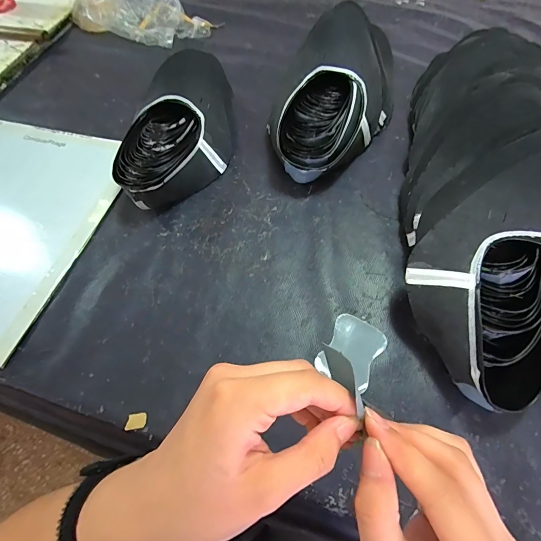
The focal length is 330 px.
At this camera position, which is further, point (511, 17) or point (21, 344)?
point (511, 17)

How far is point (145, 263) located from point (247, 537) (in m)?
0.376

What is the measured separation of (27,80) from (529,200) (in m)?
0.866

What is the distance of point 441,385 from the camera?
34.3 cm

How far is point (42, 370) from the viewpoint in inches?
14.64

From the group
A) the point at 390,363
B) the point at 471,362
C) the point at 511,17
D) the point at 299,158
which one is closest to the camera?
the point at 471,362

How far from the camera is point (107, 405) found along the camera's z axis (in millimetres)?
354

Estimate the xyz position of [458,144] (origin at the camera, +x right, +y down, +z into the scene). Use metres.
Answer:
(0.209, -0.140, 0.366)

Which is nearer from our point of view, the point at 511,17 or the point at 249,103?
the point at 249,103

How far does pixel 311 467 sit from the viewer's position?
0.485ft

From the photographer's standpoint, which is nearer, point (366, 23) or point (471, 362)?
point (471, 362)

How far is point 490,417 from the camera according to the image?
0.328 metres

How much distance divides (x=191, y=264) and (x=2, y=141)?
0.429 meters

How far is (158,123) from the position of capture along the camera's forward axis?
44.8cm

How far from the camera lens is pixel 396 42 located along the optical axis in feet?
2.189

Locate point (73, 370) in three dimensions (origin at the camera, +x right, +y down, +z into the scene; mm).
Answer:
(-222, 113, 371)

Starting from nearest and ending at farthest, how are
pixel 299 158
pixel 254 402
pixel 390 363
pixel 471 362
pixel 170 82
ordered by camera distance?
1. pixel 254 402
2. pixel 471 362
3. pixel 390 363
4. pixel 299 158
5. pixel 170 82

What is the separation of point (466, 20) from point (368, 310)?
0.750 m

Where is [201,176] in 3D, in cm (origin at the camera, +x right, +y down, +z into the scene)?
(-10.2, -13.9, 48.7)

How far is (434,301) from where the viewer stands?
1.053ft

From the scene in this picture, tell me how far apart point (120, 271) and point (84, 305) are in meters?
0.059

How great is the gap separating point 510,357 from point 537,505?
13.2 centimetres

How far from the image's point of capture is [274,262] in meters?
0.424
